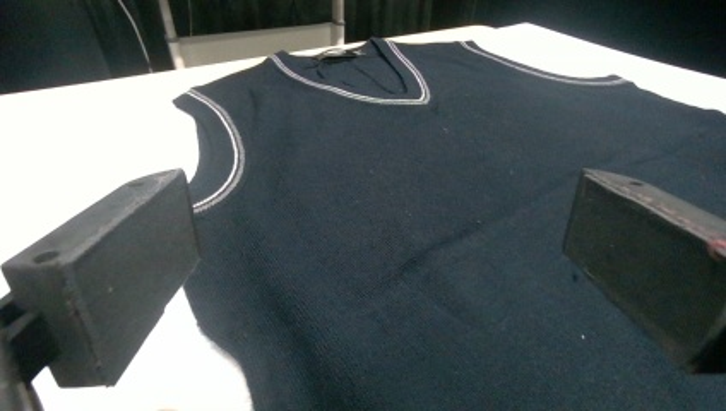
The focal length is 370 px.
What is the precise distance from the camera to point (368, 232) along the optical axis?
0.704 ft

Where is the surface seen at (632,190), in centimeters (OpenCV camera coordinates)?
(5.5, -0.3, 7.5)

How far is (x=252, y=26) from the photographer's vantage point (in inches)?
65.48

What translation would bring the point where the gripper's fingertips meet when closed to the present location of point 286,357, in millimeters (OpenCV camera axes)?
(-36, 67, 46)

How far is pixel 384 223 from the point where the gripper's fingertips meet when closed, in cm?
11.4

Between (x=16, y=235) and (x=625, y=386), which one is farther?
(x=16, y=235)

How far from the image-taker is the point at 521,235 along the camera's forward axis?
8.63 inches

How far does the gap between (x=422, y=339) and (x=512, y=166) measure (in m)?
0.167

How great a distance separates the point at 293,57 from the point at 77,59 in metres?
1.322

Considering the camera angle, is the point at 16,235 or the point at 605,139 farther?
the point at 605,139

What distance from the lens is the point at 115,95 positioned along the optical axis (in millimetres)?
351

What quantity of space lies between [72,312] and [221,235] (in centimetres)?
14.9

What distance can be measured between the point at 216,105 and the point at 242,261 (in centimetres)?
20.8

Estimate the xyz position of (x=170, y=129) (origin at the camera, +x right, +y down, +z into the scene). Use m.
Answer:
(-0.159, -0.063, 0.305)

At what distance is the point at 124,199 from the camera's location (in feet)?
0.232

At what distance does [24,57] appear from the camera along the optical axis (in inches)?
51.79

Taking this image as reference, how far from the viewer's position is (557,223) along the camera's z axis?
0.748 ft

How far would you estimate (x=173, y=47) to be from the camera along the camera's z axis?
1.454 metres

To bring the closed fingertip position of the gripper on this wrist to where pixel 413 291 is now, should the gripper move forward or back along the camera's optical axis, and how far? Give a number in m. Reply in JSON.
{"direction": "forward", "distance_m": 0.075}

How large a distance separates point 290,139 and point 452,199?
13.2 centimetres

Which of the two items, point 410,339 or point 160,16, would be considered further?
point 160,16

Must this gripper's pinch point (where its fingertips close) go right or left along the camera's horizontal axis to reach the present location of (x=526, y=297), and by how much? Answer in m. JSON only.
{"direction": "right", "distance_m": 0.076}

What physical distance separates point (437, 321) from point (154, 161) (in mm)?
225

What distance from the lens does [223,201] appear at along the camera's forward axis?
22.4 cm

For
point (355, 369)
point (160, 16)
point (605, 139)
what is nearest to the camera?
point (355, 369)

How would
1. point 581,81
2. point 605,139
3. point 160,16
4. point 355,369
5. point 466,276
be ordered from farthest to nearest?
1. point 160,16
2. point 581,81
3. point 605,139
4. point 466,276
5. point 355,369

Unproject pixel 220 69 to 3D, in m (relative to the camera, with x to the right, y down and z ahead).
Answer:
(-0.181, -0.173, 0.467)
